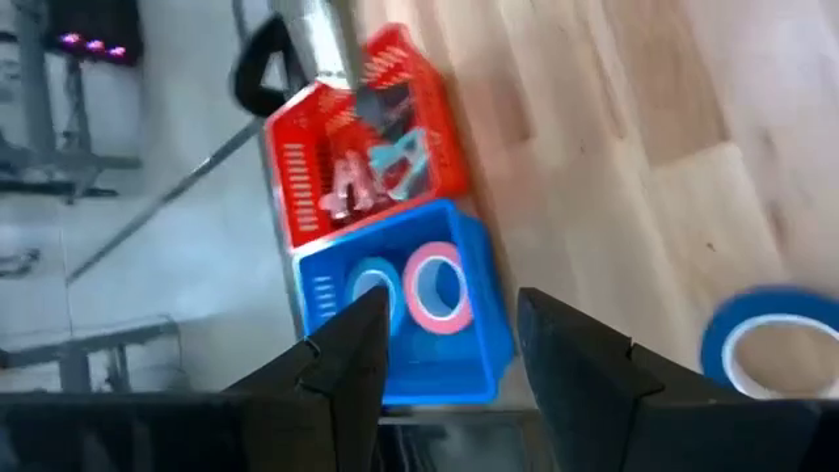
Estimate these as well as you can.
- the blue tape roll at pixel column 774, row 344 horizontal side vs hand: Right
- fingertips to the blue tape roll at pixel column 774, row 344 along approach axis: 7 cm
